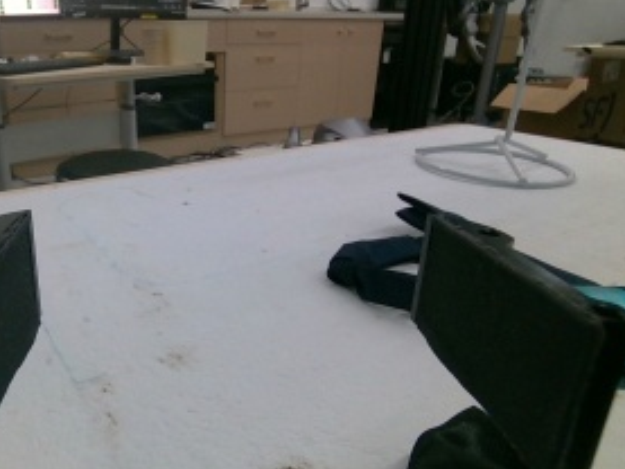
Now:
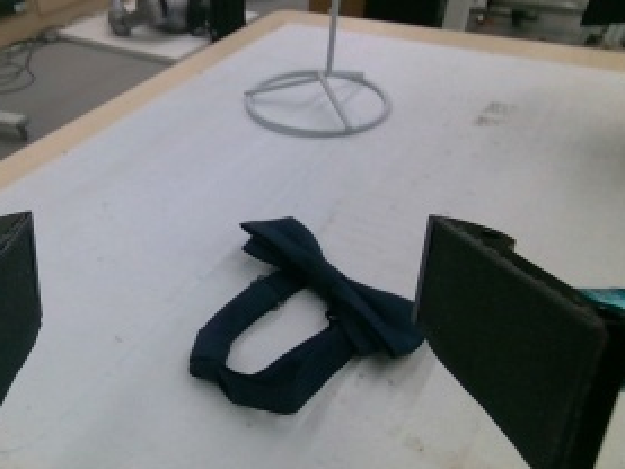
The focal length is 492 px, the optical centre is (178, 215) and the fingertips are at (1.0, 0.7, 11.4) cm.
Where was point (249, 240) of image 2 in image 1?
[405, 208]
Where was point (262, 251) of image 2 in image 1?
[418, 217]
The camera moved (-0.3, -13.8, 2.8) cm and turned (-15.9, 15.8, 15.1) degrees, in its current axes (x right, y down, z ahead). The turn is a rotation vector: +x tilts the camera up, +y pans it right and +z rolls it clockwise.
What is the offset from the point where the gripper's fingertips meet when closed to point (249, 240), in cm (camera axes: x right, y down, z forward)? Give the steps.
In image 1: (405, 208)
Lens distortion: small
Without the rotation = (405, 208) rotated by (15.9, -15.8, -15.1) degrees = (237, 33)
Parallax in y = 33 - 240 = -207 px
Pixels from centre = 33 - 215 = -182 px
Depth = (focal length * move down - pixels from centre * move ahead) / parallax = (492 * (-13.8) - (-182) * 2.8) / (-207) = (-6789.6 - (-509.6)) / (-207) = -6280 / (-207) = 30.3 cm
Right of the camera = (x - centre x) * depth / focal length = (249 - 178) * 30.3 / 492 = 4.4 cm
Down from the camera = (y - centre y) * depth / focal length = (240 - 215) * 30.3 / 492 = 1.5 cm
Offset = (right, down, depth) - fingertips = (4.4, 1.5, 30.3) - (1.0, 0.7, 11.4) = (3.4, 0.8, 18.9) cm
If I closed now, would that point be between the fingertips? no
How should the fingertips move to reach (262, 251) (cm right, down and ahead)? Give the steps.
In image 1: (418, 217)
Lens distortion: small
Without the rotation = (418, 217) rotated by (15.9, -15.8, -15.1) degrees = (250, 40)
Parallax in y = 40 - 251 = -211 px
Pixels from centre = 40 - 215 = -175 px
Depth = (focal length * move down - pixels from centre * move ahead) / parallax = (492 * (-13.8) - (-175) * 2.8) / (-211) = (-6789.6 - (-490)) / (-211) = -6299.6 / (-211) = 29.9 cm
Right of the camera = (x - centre x) * depth / focal length = (262 - 178) * 29.9 / 492 = 5.1 cm
Down from the camera = (y - centre y) * depth / focal length = (251 - 215) * 29.9 / 492 = 2.2 cm
Offset = (right, down, depth) - fingertips = (5.1, 2.2, 29.9) - (1.0, 0.7, 11.4) = (4.1, 1.5, 18.5) cm
If I closed now, would that point be between the fingertips? no
